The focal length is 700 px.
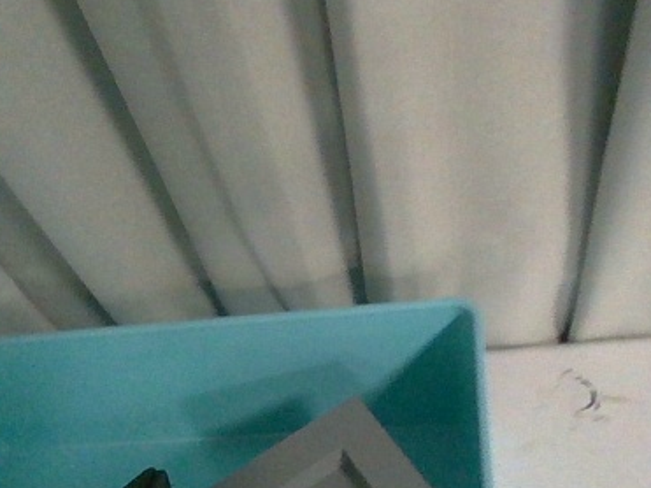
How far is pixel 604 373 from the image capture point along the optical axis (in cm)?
40.5

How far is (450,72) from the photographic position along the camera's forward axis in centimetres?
28.0

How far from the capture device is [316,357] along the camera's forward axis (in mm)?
363

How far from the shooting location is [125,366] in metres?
0.385

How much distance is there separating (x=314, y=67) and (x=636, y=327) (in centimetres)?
25.6

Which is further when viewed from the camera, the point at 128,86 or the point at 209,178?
the point at 209,178

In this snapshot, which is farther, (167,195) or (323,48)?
(167,195)

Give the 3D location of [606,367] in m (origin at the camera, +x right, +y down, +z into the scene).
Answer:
(0.170, 0.075, 0.408)

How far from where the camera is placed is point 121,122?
31.8 centimetres

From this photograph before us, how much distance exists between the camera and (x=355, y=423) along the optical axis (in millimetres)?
316

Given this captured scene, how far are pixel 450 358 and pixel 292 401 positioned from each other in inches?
3.73

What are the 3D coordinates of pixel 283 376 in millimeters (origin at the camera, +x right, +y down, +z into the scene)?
(-23, 72, 376)

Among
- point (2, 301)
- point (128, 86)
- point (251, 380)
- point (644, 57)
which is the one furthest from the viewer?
point (2, 301)

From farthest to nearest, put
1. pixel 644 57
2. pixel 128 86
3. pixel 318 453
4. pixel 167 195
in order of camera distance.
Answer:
pixel 167 195 > pixel 318 453 > pixel 128 86 > pixel 644 57

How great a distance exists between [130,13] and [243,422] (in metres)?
0.237

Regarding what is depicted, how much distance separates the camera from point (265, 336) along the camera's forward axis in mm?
357

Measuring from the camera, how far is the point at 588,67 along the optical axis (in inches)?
11.19

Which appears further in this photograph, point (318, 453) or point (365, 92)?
point (318, 453)

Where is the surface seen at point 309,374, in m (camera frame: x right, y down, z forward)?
(-0.008, 0.071, 0.373)

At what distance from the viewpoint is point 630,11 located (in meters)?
0.268

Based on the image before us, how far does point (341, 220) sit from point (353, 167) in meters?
0.038

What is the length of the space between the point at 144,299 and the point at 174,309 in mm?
18

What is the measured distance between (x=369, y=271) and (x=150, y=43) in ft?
0.523
